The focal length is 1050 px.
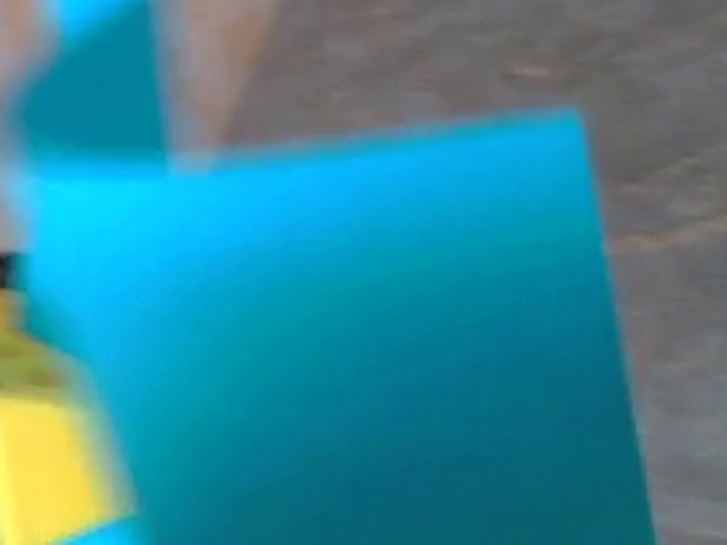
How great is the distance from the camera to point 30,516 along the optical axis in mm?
187

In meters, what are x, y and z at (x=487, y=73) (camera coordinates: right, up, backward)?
(0.074, 0.119, -0.630)

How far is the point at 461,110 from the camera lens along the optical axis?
63.6cm

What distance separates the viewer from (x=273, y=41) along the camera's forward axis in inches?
32.11

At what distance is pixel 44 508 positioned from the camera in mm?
187

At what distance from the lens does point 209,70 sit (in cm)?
88.1

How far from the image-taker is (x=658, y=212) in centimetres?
51.1

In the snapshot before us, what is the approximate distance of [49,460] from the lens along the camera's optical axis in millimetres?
186

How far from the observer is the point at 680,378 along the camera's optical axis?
0.47 metres

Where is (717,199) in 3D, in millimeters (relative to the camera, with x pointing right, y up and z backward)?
(163, 34, -491)

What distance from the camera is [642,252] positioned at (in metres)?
0.51
